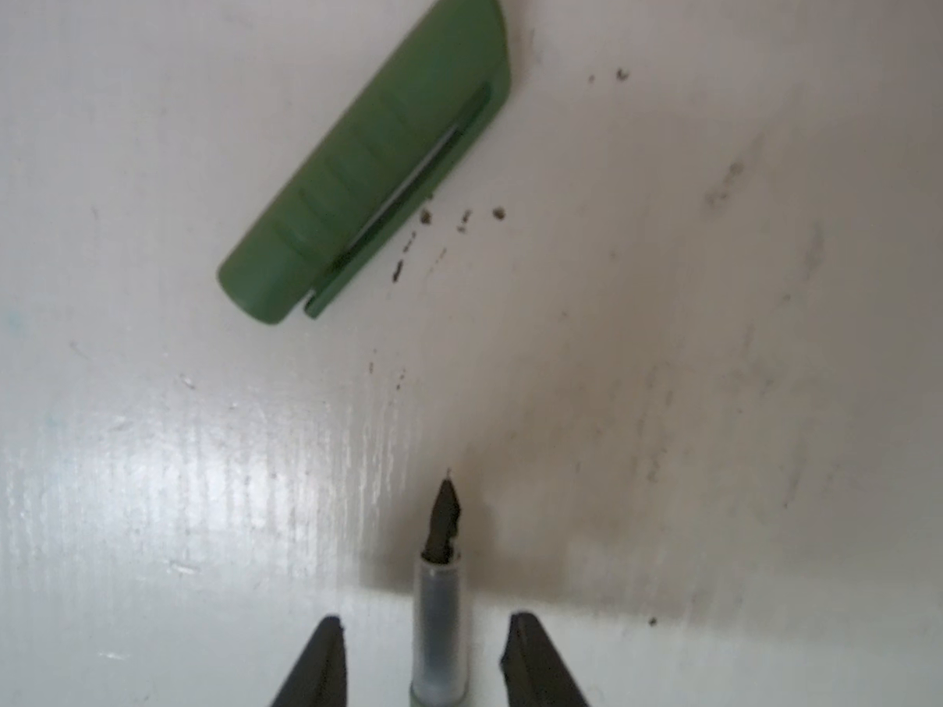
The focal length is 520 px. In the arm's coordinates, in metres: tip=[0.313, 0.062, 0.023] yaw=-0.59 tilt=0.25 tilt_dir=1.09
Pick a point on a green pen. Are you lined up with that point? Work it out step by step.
Green pen: at (441, 648)
Where the gripper would land: (422, 606)
Offset right in the image ≈ 0.004 m
Offset up in the image ≈ -0.009 m
Image right, in the arm's axes = (cos(yaw), sin(yaw)) = (cos(-0.59), sin(-0.59)) = (0.831, -0.556)
Image up, in the arm's axes = (-sin(yaw), cos(yaw)) = (0.556, 0.831)
Move = offset right * image right + offset up * image up = 0.004 * (0.831, -0.556) + (-0.009) * (0.556, 0.831) = (-0.002, -0.010) m
New position = tip + move = (0.313, 0.062) + (-0.002, -0.010) = (0.311, 0.052) m
Distance to move = sqrt((-0.002)^2 + (-0.010)^2) = 0.010 m
Lined up (within 0.02 m)? 0.010 < 0.02, so yes
